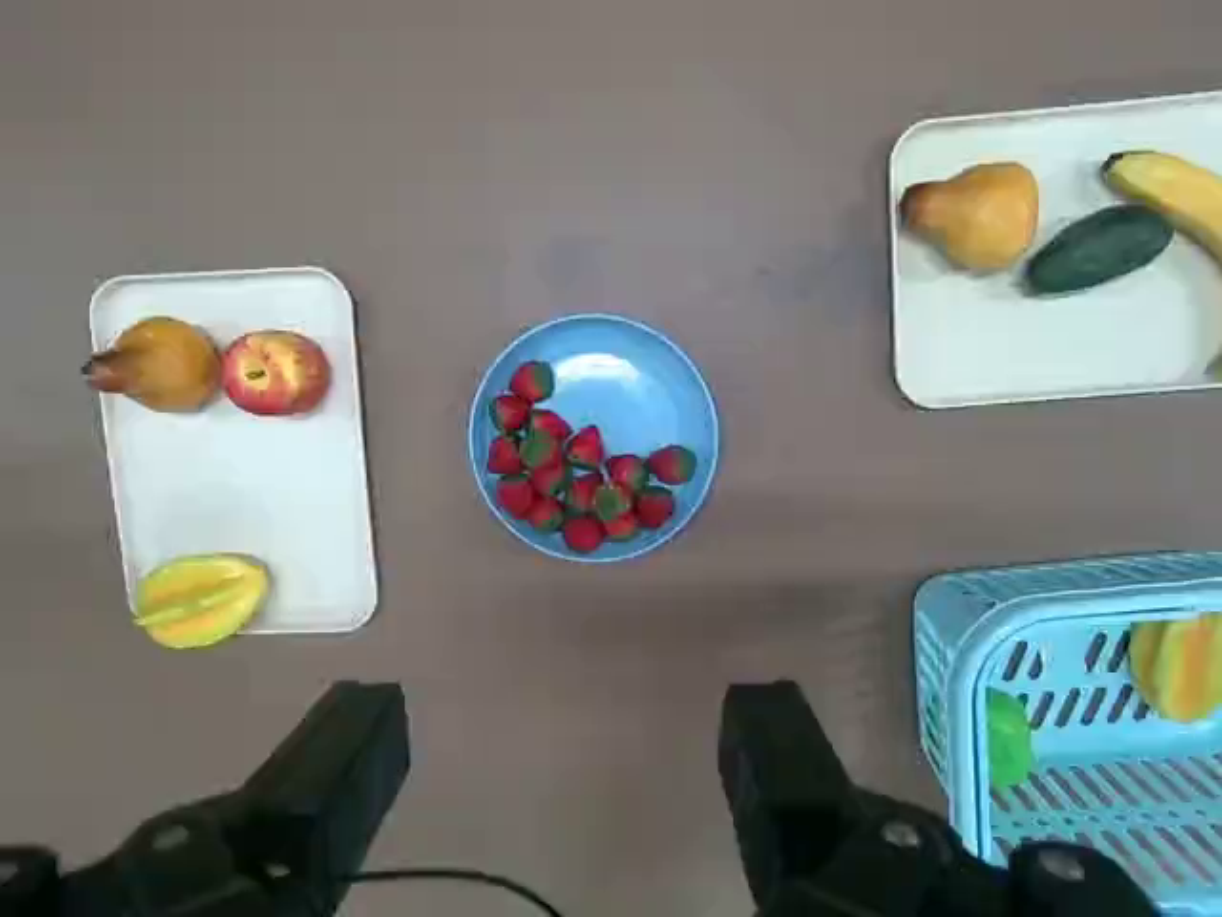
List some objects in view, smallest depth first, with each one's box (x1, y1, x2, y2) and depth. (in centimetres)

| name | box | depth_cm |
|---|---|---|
| green cucumber | [1025, 204, 1174, 296] | 53.4 |
| red apple | [221, 331, 330, 416] | 55.9 |
| red strawberry | [508, 361, 554, 403] | 57.7 |
| red strawberry | [489, 395, 531, 432] | 57.8 |
| red strawberry | [647, 445, 697, 485] | 57.9 |
| red strawberry | [519, 432, 561, 470] | 58.0 |
| red strawberry | [565, 426, 603, 468] | 58.0 |
| red strawberry | [607, 455, 649, 493] | 58.2 |
| red strawberry | [529, 409, 573, 443] | 58.3 |
| red strawberry | [603, 512, 640, 541] | 58.4 |
| white tray | [890, 92, 1222, 409] | 58.5 |
| red strawberry | [487, 436, 523, 474] | 58.6 |
| red strawberry | [636, 485, 674, 529] | 58.8 |
| blue plastic basket | [915, 552, 1222, 915] | 58.9 |
| red strawberry | [567, 470, 603, 514] | 58.9 |
| red strawberry | [496, 474, 537, 520] | 59.0 |
| red strawberry | [527, 497, 565, 533] | 59.1 |
| red strawberry | [561, 516, 605, 554] | 59.2 |
| blue bowl | [468, 315, 720, 562] | 59.9 |
| white tray | [90, 267, 378, 634] | 62.8 |

